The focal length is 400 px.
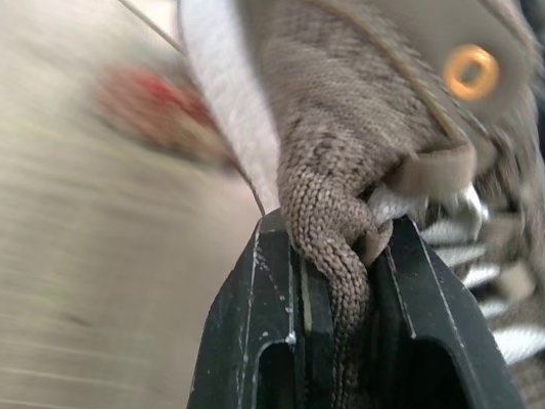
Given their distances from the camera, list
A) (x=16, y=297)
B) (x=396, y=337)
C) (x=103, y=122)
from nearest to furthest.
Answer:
1. (x=396, y=337)
2. (x=16, y=297)
3. (x=103, y=122)

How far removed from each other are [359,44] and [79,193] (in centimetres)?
26.8

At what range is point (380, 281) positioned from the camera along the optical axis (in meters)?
0.063

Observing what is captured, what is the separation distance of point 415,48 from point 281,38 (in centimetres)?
2.5

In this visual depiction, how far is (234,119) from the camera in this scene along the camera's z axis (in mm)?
115

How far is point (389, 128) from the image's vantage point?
69 mm

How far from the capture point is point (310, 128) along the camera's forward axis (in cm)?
6.9

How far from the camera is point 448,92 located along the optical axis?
7.4 centimetres

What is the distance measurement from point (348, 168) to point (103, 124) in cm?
33.0

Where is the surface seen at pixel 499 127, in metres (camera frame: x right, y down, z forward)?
(0.046, -0.016, 0.079)

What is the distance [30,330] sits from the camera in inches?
8.63

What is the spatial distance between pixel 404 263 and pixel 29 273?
0.242 m

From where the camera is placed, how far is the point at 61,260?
0.253 metres

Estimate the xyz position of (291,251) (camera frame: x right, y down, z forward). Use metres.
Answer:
(0.003, 0.007, 0.066)

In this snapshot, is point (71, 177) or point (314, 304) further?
point (71, 177)

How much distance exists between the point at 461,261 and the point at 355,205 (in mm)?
38

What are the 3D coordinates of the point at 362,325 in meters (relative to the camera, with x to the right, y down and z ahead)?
(0.014, 0.019, 0.063)

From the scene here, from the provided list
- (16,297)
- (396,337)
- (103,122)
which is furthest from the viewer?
(103,122)

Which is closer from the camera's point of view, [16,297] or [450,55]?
[450,55]

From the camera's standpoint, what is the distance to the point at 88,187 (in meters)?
0.298

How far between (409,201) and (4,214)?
0.274 meters

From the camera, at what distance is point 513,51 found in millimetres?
71

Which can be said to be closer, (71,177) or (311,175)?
(311,175)
